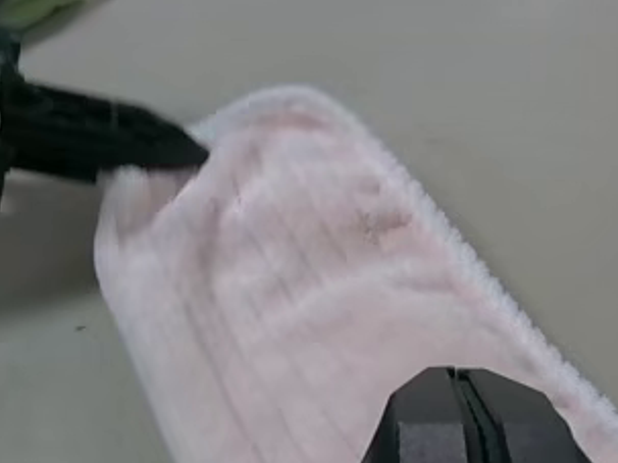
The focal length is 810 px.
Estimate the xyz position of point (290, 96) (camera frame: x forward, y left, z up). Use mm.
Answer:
(332, 7, 53)

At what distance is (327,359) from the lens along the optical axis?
227 mm

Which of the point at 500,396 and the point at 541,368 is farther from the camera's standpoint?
the point at 541,368

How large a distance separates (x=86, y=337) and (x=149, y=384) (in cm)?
3.8

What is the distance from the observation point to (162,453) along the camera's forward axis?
0.735 feet

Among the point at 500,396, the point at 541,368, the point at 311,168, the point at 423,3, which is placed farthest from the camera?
the point at 423,3

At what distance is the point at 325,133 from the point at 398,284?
0.291ft

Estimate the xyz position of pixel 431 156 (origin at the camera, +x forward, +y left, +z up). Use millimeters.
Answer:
(325, -49, 30)

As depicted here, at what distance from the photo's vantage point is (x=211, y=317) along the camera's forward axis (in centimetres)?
24.9

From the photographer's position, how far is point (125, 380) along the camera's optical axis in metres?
0.248

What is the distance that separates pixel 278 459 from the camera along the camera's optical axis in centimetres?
20.5

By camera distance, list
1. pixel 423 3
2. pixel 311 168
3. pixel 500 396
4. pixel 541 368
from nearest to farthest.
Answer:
pixel 500 396, pixel 541 368, pixel 311 168, pixel 423 3

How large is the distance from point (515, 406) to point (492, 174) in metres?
0.242

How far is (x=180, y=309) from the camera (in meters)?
0.253

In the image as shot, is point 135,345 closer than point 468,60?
Yes

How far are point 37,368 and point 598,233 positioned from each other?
192mm

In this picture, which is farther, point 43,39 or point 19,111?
point 43,39

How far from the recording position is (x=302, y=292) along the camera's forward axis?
0.828 feet

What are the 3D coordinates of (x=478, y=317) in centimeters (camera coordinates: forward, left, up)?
(23.5, -5.0, -2.5)

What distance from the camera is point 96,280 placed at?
0.289 m

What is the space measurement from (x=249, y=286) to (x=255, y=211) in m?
0.036

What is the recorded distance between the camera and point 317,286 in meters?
0.253

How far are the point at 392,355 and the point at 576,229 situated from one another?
0.315ft
